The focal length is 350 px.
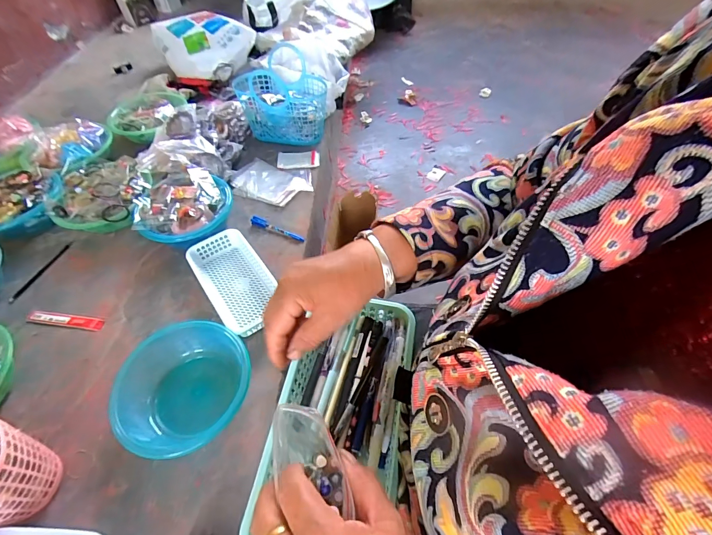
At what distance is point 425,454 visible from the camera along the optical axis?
0.221 meters

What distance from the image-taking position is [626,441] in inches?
4.49

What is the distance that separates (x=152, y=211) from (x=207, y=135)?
319 millimetres

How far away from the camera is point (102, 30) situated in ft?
6.080

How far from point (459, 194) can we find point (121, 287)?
0.806m

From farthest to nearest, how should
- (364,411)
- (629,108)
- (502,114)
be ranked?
1. (502,114)
2. (364,411)
3. (629,108)

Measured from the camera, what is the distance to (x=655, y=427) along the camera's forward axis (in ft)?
0.368

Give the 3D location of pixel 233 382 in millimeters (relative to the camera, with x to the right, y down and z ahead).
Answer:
(-220, 205, 636)

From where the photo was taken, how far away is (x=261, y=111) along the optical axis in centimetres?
104.9

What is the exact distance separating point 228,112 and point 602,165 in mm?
1184

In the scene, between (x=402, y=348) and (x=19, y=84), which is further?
(x=19, y=84)

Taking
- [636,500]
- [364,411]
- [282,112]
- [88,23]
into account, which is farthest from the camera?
[88,23]

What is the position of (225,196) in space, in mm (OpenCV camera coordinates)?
(-339, -185, 922)

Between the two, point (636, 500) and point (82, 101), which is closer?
point (636, 500)

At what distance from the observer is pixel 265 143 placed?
1.132m

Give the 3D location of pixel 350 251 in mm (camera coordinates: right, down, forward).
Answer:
(-5, -14, 296)

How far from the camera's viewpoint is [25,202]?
879mm

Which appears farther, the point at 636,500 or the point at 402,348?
the point at 402,348

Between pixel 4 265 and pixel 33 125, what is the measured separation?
0.508 meters

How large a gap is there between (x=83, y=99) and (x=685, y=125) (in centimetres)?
186.2

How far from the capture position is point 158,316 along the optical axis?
0.766m

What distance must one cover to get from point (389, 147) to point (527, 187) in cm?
119.3

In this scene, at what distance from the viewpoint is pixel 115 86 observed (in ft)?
4.823
